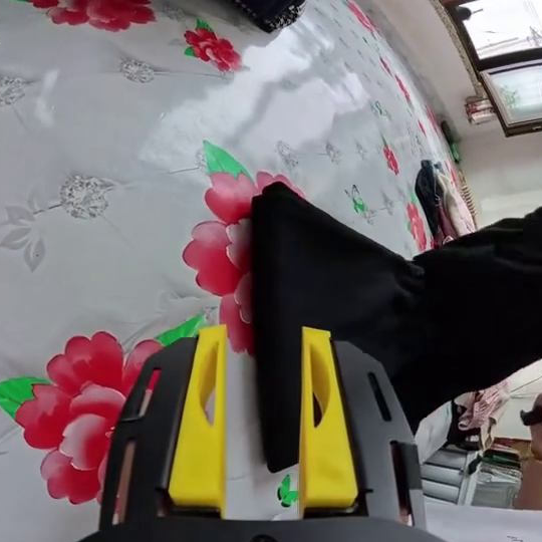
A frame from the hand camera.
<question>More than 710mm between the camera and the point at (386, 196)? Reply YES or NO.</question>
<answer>NO</answer>
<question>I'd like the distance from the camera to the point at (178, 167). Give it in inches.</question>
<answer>~9.0in</answer>
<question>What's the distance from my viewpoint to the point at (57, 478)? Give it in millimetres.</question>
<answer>~114mm</answer>
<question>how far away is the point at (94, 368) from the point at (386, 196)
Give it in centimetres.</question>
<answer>~57.0cm</answer>
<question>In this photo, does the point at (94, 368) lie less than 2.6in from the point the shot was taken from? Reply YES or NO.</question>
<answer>NO</answer>
